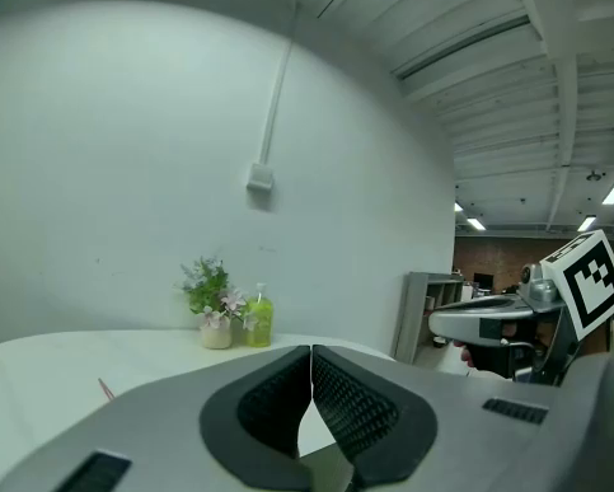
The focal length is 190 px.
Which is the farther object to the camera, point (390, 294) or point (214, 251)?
point (390, 294)

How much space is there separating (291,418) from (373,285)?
1046 millimetres

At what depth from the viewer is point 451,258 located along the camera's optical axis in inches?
62.90

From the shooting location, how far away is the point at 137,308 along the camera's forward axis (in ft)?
1.719

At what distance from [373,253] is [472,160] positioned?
236.7 cm

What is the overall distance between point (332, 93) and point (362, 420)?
123.4cm

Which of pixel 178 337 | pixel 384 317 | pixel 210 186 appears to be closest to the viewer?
pixel 178 337

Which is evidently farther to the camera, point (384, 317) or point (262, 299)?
point (384, 317)

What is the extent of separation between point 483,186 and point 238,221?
3600 millimetres

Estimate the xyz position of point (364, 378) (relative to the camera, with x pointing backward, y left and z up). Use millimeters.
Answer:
(-68, -23, -55)

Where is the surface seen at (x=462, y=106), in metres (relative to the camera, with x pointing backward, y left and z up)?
(-1.296, -1.468, 1.350)

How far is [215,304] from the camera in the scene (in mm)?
523

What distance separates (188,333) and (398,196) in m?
1.307

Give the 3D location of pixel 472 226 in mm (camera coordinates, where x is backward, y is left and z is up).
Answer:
(-3508, -3685, 447)

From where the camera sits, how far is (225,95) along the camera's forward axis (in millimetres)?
643

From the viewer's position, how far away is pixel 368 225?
1.014 metres

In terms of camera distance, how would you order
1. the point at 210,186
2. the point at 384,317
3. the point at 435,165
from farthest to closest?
the point at 435,165 → the point at 384,317 → the point at 210,186

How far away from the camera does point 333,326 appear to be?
921mm

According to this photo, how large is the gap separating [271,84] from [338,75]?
47.3 cm

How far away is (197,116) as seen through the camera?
601 millimetres

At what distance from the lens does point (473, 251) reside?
143.37 inches

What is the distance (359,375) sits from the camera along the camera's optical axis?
2.77 inches

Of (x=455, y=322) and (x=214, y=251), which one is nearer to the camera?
(x=455, y=322)
